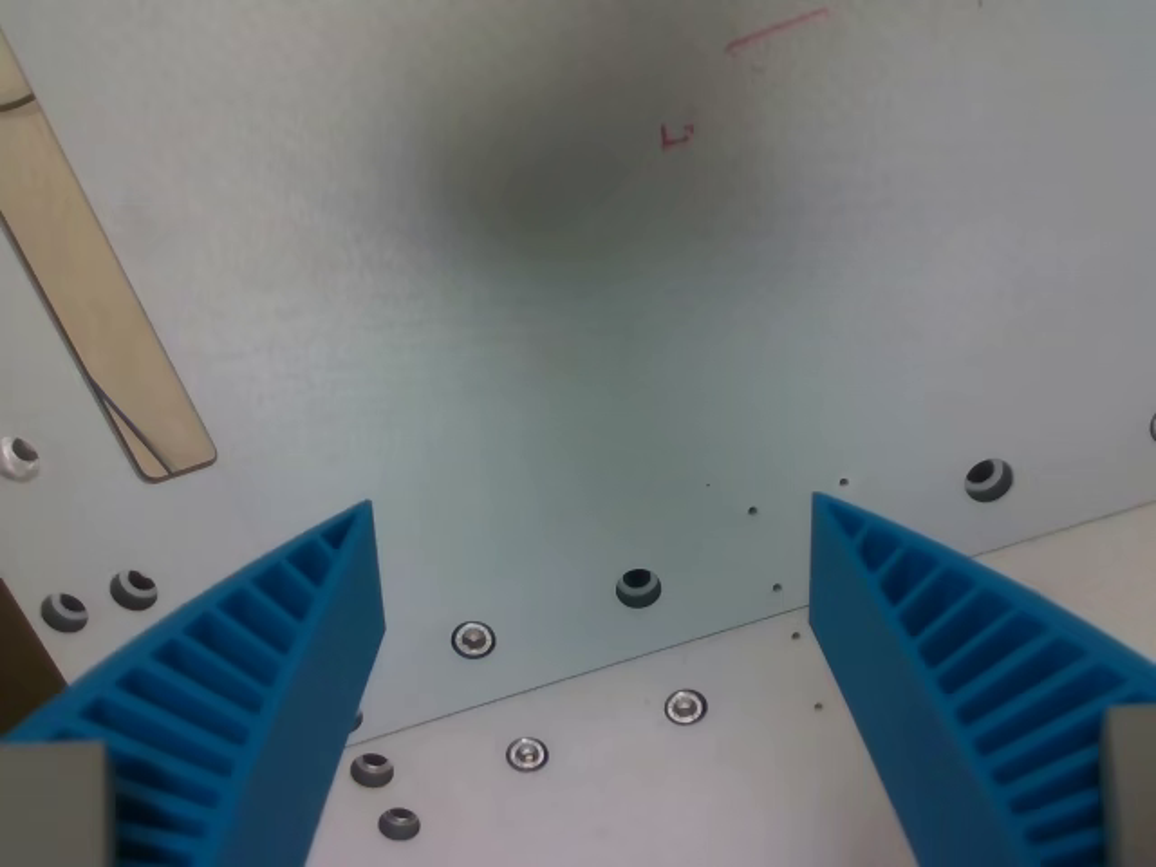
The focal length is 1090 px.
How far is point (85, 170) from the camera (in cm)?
36.7
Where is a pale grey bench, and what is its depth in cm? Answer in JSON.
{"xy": [596, 344], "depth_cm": 39.7}
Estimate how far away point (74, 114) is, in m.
0.36
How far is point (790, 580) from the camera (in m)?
0.44
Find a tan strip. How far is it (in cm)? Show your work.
Pixel: (91, 307)
Endpoints: (36, 283), (108, 246)
Size in the image = sqrt((108 - 36)^2 + (283 - 246)^2) = 81 px
Physical size ≈ 3.0 cm
Distance = focal length * physical size / size in the image = 1090 * 3.0 / 81 = 40.4 cm
